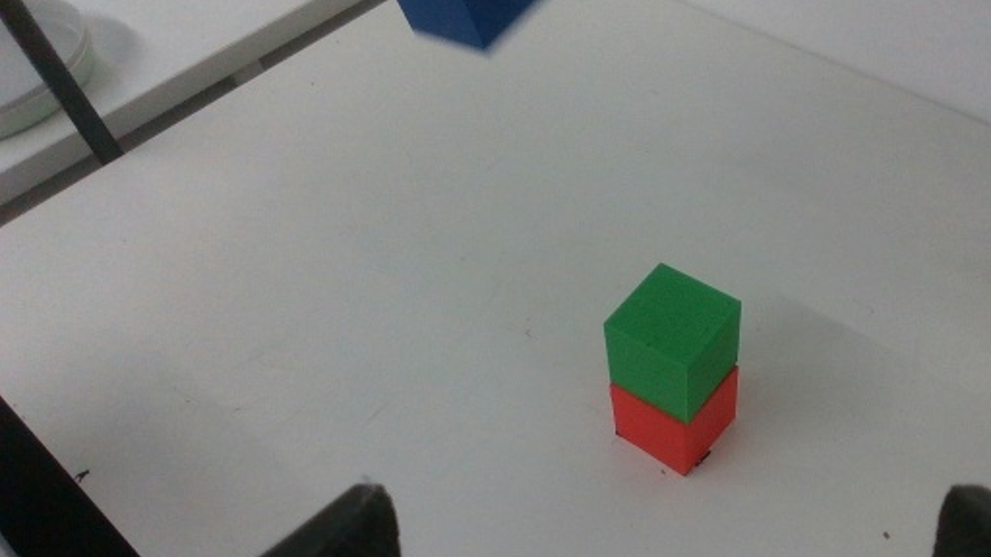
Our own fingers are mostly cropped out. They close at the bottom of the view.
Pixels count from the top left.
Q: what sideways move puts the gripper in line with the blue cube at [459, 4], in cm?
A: 7.1 cm left, roughly.
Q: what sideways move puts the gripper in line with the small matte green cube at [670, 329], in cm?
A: 1.8 cm right, roughly.
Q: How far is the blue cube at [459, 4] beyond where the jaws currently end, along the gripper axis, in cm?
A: The blue cube at [459, 4] is 27.2 cm ahead.
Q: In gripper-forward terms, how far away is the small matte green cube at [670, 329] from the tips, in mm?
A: 298 mm from the fingertips.
